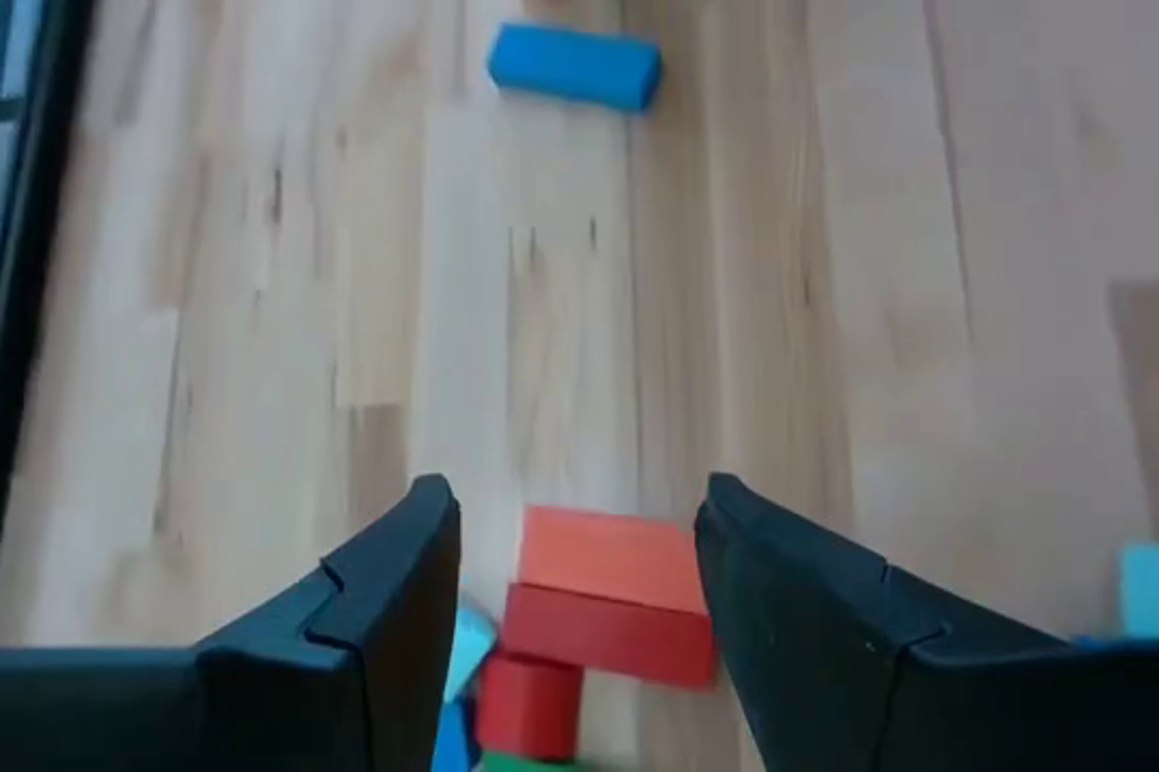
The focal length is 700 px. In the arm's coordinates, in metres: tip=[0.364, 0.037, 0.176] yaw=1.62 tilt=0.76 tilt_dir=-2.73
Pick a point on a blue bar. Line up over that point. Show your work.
Blue bar: pixel (573, 65)
Where the gripper would land: (678, 584)
Error right in the picture ≈ -0.025 m
Error up in the picture ≈ 0.218 m
Picture right, in the arm's axes = (cos(yaw), sin(yaw)) = (cos(1.62), sin(1.62)) = (-0.049, 0.999)
Picture up, in the arm's axes = (-sin(yaw), cos(yaw)) = (-0.999, -0.049)
Move = error right × picture right + error up × picture up = -0.025 × (-0.049, 0.999) + 0.218 × (-0.999, -0.049) = (-0.217, -0.036) m
Target = tip + move = (0.364, 0.037) + (-0.217, -0.036) = (0.147, 0.001) m
Distance to move = √((-0.217)² + (-0.036)²) = 0.220 m
Lined up already (within 0.02 m)? 0.220 ≥ 0.02, so no
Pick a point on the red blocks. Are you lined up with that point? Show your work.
Red blocks: pixel (611, 590)
Where the gripper would land: (678, 584)
Error right in the picture ≈ -0.023 m
Error up in the picture ≈ -0.001 m
Picture right, in the arm's axes = (cos(yaw), sin(yaw)) = (cos(1.62), sin(1.62)) = (-0.049, 0.999)
Picture up, in the arm's axes = (-sin(yaw), cos(yaw)) = (-0.999, -0.049)
Move = error right × picture right + error up × picture up = -0.023 × (-0.049, 0.999) + (-0.001) × (-0.999, -0.049) = (0.002, -0.023) m
Target = tip + move = (0.364, 0.037) + (0.002, -0.023) = (0.366, 0.014) m
Distance to move = √(0.002² + (-0.023)²) = 0.023 m
Lined up (within 0.02 m)? 0.023 ≥ 0.02, so no
